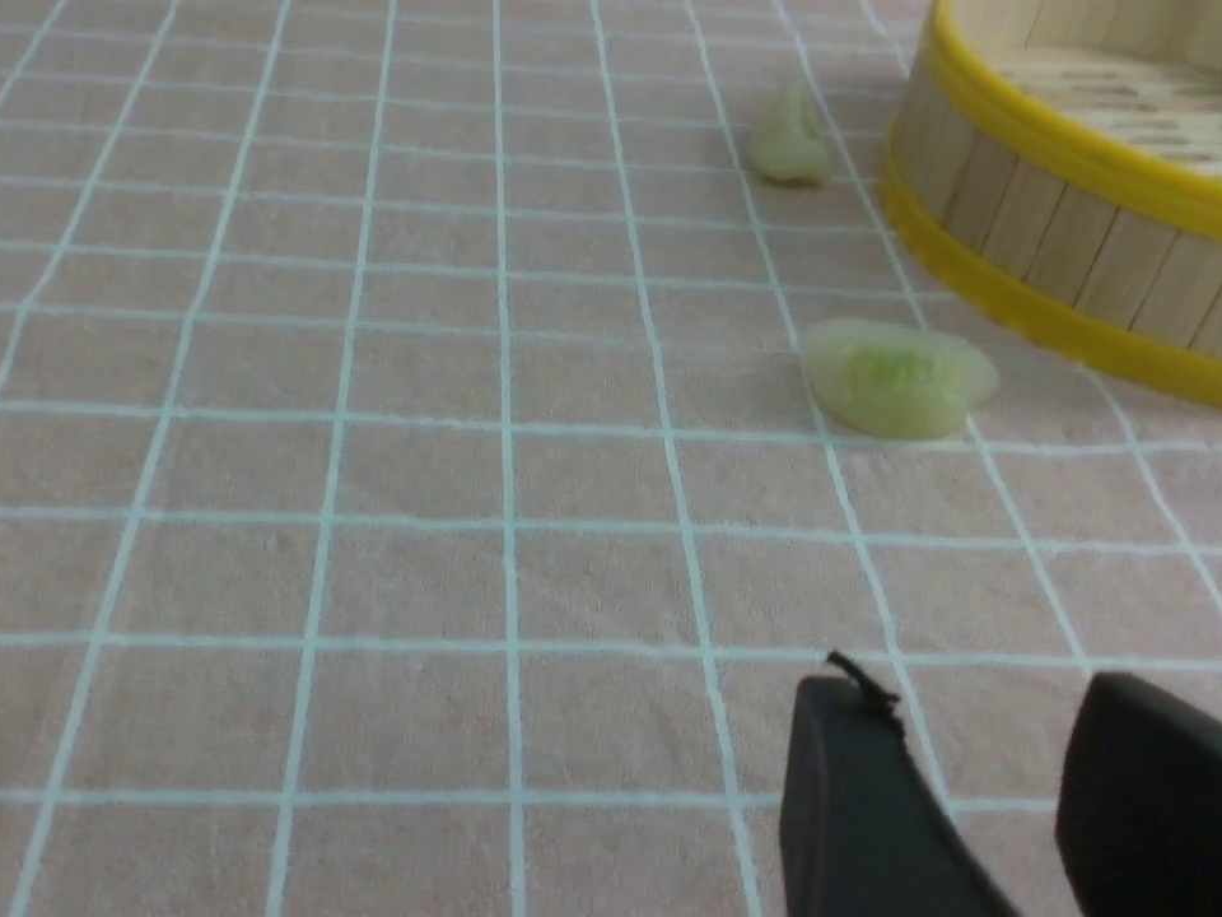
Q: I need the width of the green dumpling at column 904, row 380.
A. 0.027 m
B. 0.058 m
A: B
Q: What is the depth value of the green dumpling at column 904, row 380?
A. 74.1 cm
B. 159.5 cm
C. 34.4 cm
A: C
